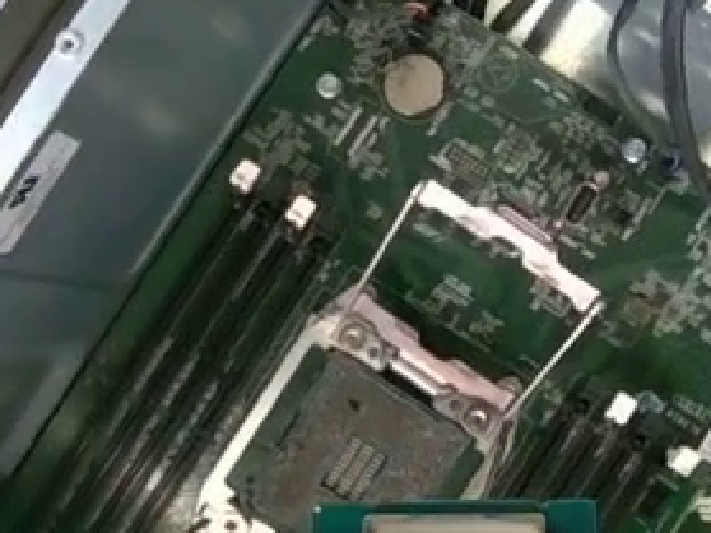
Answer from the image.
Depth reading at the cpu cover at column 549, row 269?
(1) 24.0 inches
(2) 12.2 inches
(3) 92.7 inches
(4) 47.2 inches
(2) 12.2 inches
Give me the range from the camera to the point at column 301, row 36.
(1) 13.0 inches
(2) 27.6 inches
(1) 13.0 inches
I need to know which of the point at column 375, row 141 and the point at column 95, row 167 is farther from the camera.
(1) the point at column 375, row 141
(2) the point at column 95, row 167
(1) the point at column 375, row 141
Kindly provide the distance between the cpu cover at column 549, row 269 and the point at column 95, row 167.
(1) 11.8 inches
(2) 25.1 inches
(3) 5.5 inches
(3) 5.5 inches
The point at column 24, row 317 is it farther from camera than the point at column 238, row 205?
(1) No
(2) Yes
(1) No
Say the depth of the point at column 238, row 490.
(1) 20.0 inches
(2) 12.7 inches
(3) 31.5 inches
(2) 12.7 inches
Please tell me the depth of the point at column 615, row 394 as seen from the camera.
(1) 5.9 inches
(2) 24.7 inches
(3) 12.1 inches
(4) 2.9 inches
(3) 12.1 inches
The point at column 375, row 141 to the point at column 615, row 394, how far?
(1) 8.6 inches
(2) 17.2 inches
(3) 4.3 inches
(3) 4.3 inches
